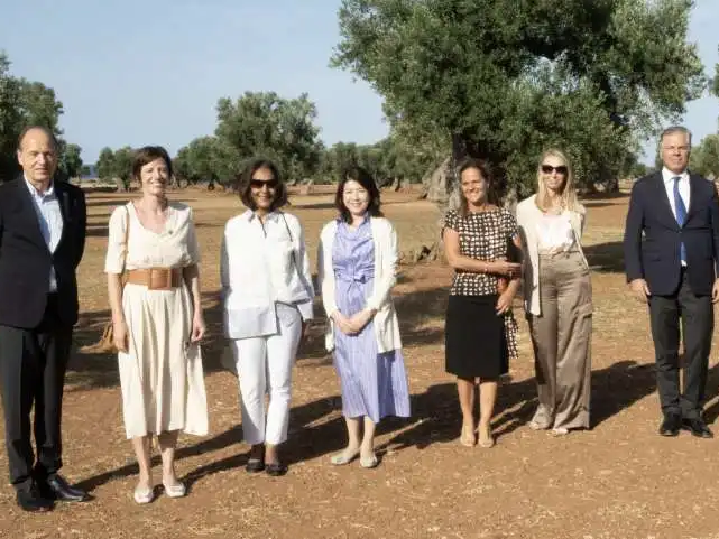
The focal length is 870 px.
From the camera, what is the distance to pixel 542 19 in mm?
14910

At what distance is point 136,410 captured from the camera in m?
4.89

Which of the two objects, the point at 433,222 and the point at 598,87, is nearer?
the point at 598,87

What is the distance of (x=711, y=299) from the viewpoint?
6.09 meters

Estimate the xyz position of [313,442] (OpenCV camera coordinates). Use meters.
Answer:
(-0.34, 1.26, 6.34)

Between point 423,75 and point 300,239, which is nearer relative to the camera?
point 300,239

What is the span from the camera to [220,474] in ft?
18.1

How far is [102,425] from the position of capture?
679cm

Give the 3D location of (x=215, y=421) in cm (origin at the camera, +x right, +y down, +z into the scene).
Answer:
(-114, 122, 693)

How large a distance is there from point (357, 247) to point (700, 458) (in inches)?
104

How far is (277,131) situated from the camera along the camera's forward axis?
56102mm

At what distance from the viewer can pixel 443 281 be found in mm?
16268

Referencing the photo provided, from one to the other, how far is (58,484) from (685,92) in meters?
13.9

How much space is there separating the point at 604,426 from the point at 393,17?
12.3m

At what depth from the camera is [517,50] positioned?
49.5 ft

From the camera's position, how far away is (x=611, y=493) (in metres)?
5.09

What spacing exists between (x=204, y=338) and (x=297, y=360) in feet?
5.64

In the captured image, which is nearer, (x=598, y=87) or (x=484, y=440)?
(x=484, y=440)

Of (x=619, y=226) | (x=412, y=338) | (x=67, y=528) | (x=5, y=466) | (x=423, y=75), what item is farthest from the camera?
(x=619, y=226)

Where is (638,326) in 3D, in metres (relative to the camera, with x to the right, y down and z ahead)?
(3.54, 0.72, 11.07)

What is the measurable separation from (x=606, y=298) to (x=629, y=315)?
67.5 inches

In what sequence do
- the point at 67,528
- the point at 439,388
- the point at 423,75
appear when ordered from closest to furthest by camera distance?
the point at 67,528 → the point at 439,388 → the point at 423,75

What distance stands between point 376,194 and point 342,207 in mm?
236
